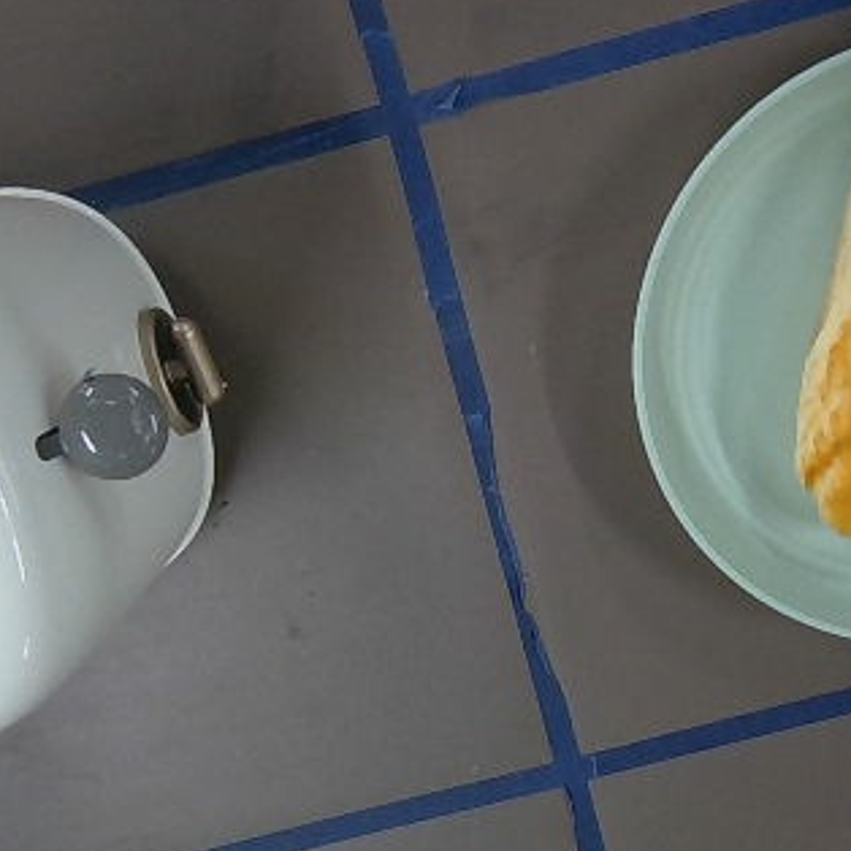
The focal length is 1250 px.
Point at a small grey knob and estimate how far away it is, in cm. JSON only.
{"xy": [112, 429], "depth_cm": 28.2}
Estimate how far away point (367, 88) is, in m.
0.401
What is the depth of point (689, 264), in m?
0.400
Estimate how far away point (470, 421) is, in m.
0.427
